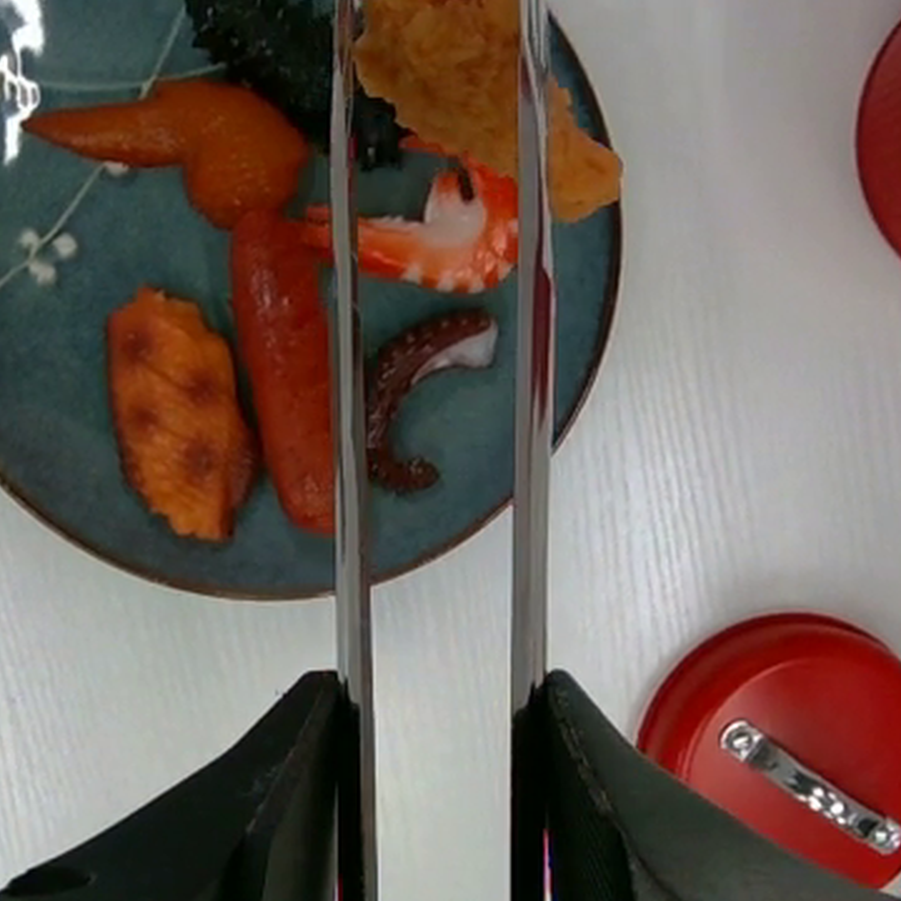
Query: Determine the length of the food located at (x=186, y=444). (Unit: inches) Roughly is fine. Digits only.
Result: 3
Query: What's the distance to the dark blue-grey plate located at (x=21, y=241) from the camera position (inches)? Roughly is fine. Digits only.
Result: 11
